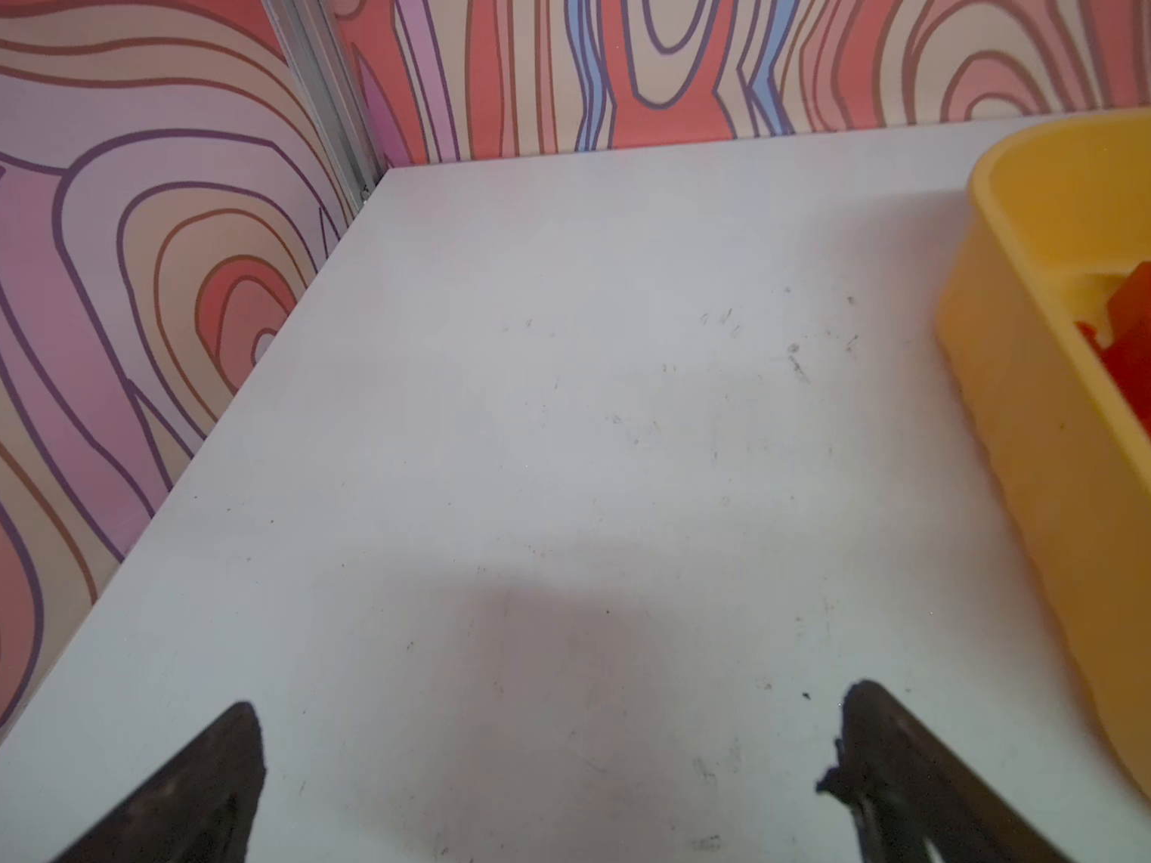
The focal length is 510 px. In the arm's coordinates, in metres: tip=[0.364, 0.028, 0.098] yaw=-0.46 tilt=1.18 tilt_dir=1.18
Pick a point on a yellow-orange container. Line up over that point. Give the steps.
Yellow-orange container: at (1096, 193)
Where the gripper would land: (552, 811)
Error right in the image: about 0.243 m
Error up in the image: about 0.183 m
Image right, in the arm's axes = (cos(yaw), sin(yaw)) = (cos(-0.46), sin(-0.46)) = (0.896, -0.444)
Image up, in the arm's axes = (-sin(yaw), cos(yaw)) = (0.444, 0.896)
Move = error right * image right + error up * image up = 0.243 * (0.896, -0.444) + 0.183 * (0.444, 0.896) = (0.299, 0.056) m
Goal = tip + move = (0.364, 0.028) + (0.299, 0.056) = (0.663, 0.084) m
Length of the move = sqrt(0.299^2 + 0.056^2) = 0.304 m
Lined up before the move (within 0.02 m)? 0.304 >= 0.02, so no
